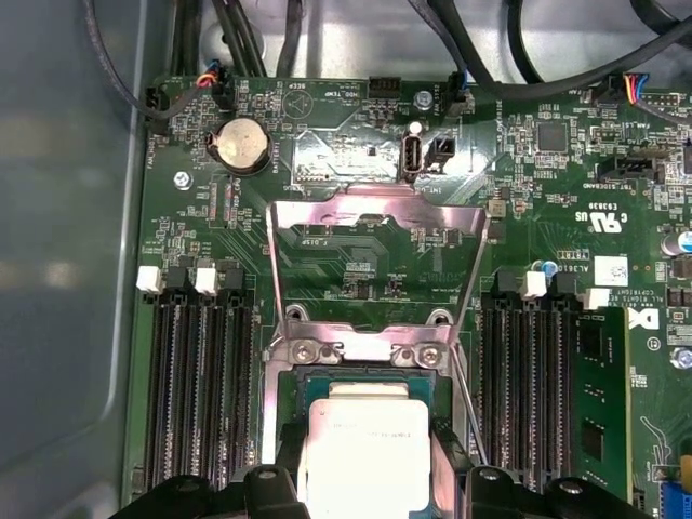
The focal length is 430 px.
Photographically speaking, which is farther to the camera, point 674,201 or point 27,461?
point 674,201

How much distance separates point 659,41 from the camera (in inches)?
6.21

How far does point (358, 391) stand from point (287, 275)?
5.1 cm

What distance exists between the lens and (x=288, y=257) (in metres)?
0.167

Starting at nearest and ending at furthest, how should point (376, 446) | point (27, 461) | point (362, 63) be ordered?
point (27, 461) < point (376, 446) < point (362, 63)

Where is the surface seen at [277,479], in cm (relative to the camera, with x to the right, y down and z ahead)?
(-1.6, 5.2, 10.3)

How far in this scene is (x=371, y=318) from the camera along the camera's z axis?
16.4 cm

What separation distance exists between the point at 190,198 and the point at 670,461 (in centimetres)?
20.9

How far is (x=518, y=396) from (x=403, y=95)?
125mm

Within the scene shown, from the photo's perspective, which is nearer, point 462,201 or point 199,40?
point 462,201

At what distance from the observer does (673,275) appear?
165 millimetres

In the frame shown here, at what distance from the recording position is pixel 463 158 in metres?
0.170

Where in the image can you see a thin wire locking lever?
(467, 390)

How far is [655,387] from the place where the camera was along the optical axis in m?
0.161

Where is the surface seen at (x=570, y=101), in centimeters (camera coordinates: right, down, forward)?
(9.2, -6.6, 17.2)

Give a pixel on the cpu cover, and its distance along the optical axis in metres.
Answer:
(378,201), 0.116 metres

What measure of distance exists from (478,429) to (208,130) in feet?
0.512

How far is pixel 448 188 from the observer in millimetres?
169

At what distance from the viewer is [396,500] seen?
14.7 cm
